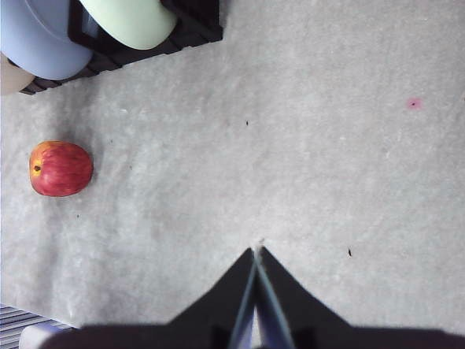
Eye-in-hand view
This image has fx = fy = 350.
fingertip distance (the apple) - 402 mm.
